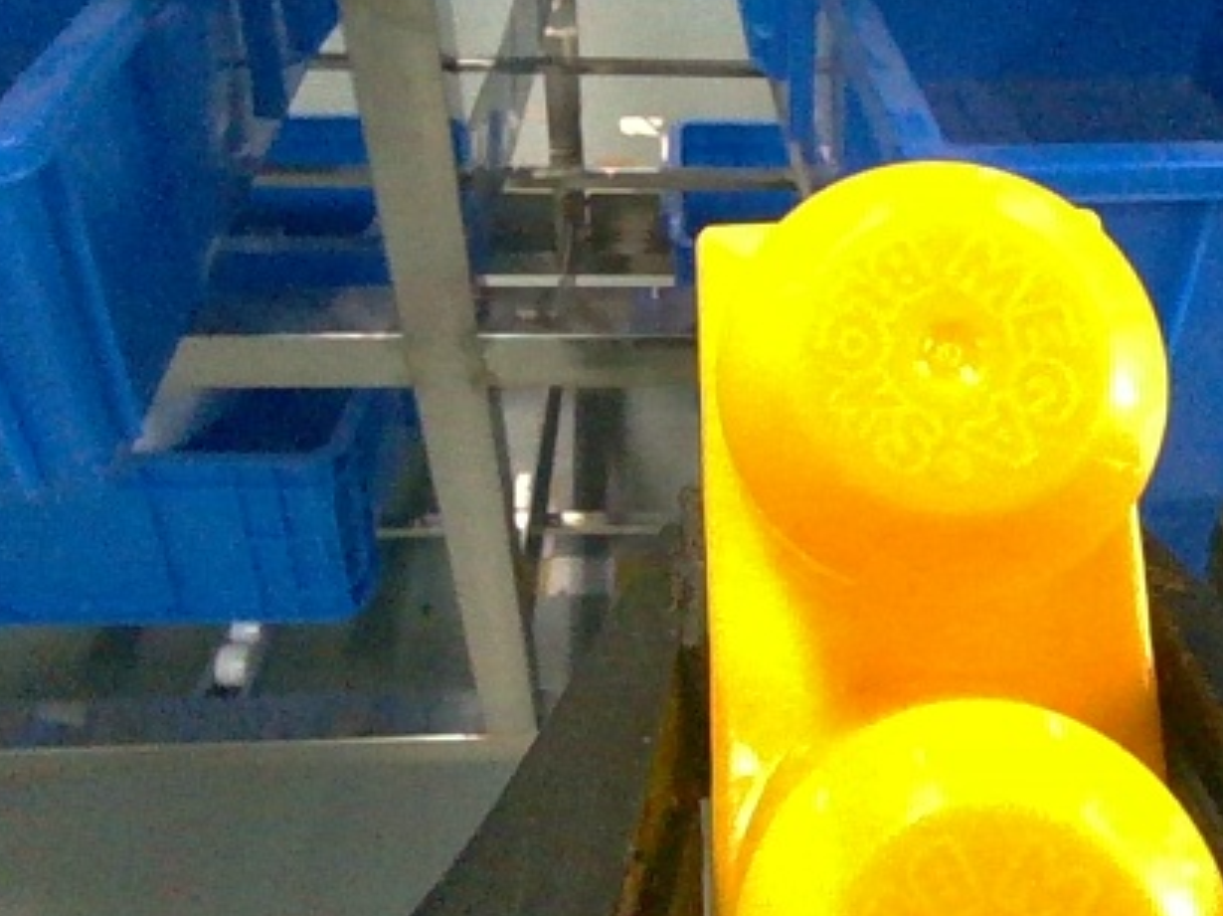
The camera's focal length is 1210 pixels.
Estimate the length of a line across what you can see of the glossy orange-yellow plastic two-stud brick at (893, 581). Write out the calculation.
Real size ≈ 2.8 cm
Opposite edges: (707, 586), (1139, 575)
Size in pixels = √((1139 - 707)² + (586 - 575)²) = 432 px
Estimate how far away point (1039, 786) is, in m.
0.064
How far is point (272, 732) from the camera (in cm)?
88.8
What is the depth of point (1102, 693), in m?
0.076
